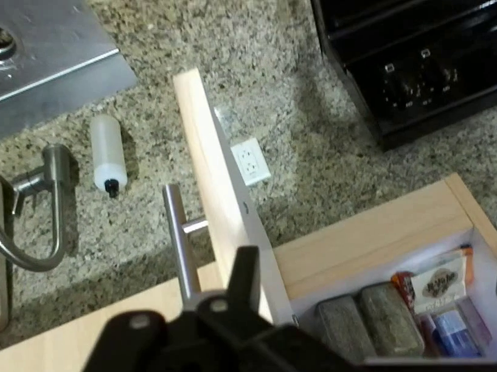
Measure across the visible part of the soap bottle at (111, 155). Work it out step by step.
Real span ≈ 6.2 cm
Opposite edges: (92, 157), (123, 154)
Span in the image = √((123 − 92)² + (157 − 154)²) = 31 px
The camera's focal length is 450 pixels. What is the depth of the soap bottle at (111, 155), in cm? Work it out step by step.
Distance from the camera = focal length × real span ÷ span in the image = 450 × 6.2 ÷ 31 = 90.0 cm
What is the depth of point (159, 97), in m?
1.073
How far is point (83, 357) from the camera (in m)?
0.475
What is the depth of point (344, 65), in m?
0.900
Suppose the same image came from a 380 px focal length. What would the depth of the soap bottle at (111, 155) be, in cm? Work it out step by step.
Distance from the camera = focal length × real span ÷ span in the image = 380 × 6.2 ÷ 31 = 76.0 cm
